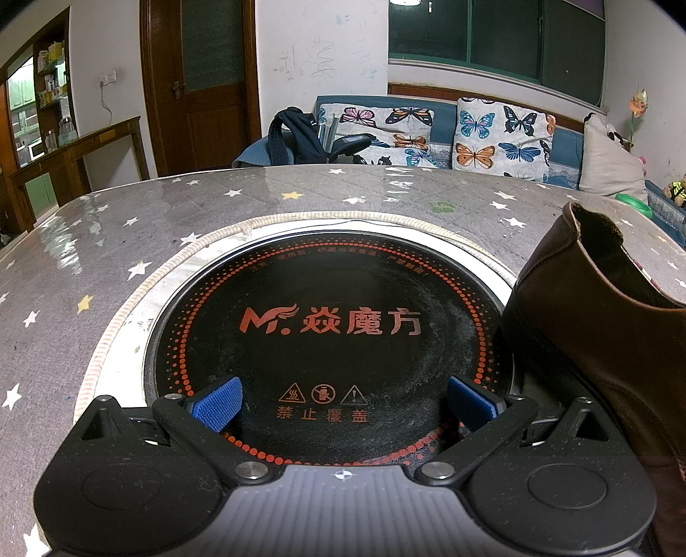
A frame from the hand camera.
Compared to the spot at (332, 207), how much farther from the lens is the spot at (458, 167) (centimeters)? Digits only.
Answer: 115
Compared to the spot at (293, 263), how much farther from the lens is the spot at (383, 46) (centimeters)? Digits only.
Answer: 112
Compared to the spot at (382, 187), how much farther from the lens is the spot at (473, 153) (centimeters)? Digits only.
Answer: 106
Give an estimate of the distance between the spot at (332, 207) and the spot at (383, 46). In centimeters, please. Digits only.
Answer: 172
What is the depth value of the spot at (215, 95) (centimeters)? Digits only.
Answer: 174
